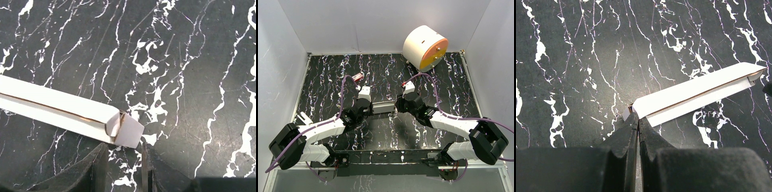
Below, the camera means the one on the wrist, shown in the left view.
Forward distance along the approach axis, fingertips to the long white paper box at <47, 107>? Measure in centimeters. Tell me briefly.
About 3.4 centimeters.
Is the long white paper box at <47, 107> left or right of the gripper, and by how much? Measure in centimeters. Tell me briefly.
5.9 centimeters to the left, more or less.
